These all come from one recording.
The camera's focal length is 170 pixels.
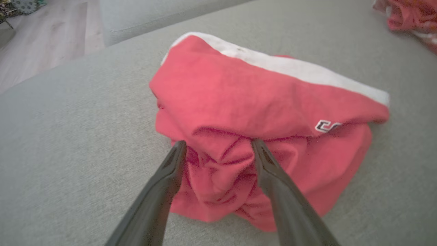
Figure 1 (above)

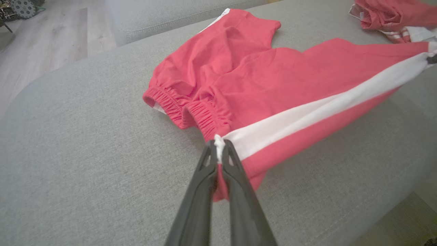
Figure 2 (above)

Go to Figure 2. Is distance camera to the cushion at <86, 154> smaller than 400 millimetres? Yes.
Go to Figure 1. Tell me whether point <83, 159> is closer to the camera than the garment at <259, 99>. No.
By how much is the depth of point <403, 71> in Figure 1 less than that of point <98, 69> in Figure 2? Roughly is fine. 116 millimetres.
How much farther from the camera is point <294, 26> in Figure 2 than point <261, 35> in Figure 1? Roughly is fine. 74 millimetres.
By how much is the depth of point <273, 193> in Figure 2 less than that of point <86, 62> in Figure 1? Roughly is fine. 108 millimetres.
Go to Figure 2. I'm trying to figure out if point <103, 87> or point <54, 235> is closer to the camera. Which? Point <54, 235>.
